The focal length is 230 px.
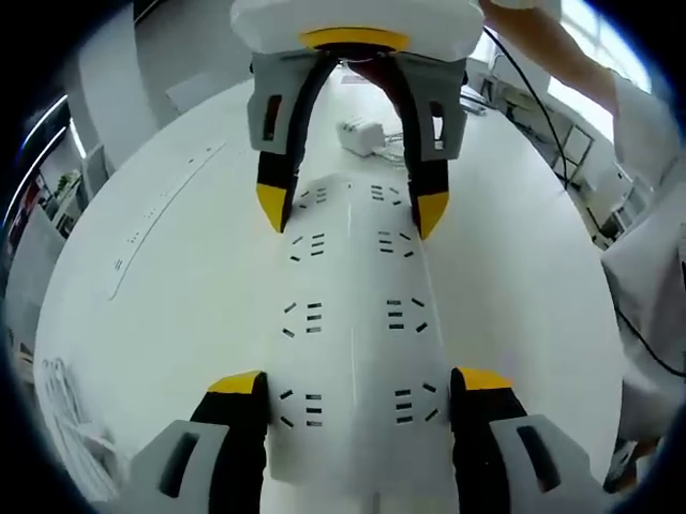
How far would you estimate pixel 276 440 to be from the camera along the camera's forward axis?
3.17 inches

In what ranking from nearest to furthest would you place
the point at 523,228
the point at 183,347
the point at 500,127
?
the point at 183,347 < the point at 523,228 < the point at 500,127

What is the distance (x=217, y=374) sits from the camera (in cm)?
11.7

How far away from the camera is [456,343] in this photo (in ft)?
0.422

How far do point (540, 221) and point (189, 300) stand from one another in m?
0.358

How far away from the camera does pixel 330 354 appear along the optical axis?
9.8 cm

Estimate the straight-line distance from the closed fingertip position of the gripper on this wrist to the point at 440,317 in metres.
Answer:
0.064

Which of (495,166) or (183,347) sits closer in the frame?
(183,347)

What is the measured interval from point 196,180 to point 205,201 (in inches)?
2.68

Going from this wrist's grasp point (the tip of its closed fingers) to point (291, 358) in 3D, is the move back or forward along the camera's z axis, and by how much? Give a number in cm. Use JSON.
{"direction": "back", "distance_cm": 2.4}

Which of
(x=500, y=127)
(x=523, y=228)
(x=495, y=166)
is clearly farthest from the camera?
(x=500, y=127)

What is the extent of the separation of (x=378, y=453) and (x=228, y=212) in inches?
8.90

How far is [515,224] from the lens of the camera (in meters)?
0.185

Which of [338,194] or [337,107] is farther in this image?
[337,107]

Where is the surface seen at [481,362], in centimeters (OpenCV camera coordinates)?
(8.3, 6.1, 12.0)

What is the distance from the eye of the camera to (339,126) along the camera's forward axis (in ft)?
0.734

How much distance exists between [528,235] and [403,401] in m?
0.203

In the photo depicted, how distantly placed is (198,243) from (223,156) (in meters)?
0.172

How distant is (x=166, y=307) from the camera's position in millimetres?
141

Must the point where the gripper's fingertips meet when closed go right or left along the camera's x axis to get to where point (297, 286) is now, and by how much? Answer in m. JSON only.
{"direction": "left", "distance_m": 0.028}

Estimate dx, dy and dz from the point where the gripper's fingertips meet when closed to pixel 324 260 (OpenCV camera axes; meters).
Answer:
(-0.013, -0.054, 0.001)

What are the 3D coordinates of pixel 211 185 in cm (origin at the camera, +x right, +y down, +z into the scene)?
(-17.2, -10.0, 22.5)

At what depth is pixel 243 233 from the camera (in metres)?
0.180

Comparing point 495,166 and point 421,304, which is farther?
point 495,166

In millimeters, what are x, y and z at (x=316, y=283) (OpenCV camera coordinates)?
(-19, 8, 119)

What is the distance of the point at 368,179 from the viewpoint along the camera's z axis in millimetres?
163

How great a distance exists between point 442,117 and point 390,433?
0.153m
